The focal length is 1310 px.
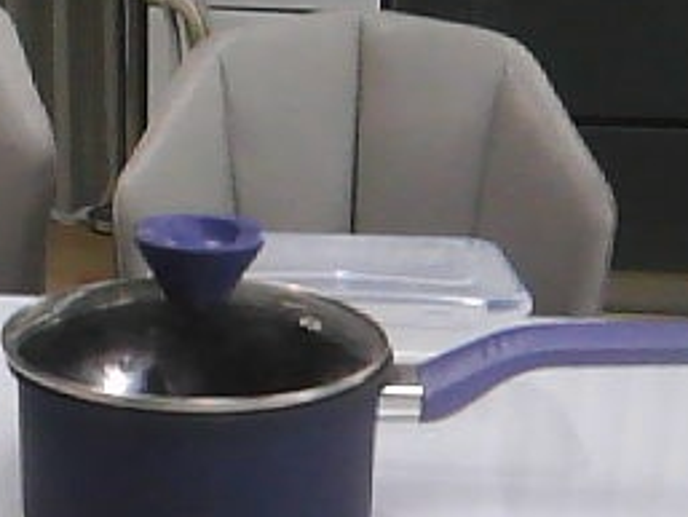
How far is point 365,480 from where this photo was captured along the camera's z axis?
576 millimetres

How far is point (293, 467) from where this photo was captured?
52.6 centimetres

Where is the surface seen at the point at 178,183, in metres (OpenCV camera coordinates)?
(-0.170, -0.077, 1.351)

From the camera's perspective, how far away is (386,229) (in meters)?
1.493

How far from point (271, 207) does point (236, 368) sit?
918 millimetres

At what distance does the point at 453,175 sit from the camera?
58.15 inches

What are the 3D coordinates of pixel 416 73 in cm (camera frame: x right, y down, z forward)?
(7.8, -20.4, 150.7)

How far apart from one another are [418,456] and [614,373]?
0.620 feet

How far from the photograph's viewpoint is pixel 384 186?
1.497 meters

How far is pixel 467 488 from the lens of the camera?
2.148 feet

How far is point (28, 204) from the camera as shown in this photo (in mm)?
1532

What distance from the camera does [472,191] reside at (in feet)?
4.822

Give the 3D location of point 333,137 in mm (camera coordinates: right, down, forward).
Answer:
(-13, -135, 1505)

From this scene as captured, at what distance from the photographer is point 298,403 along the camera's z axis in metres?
0.514
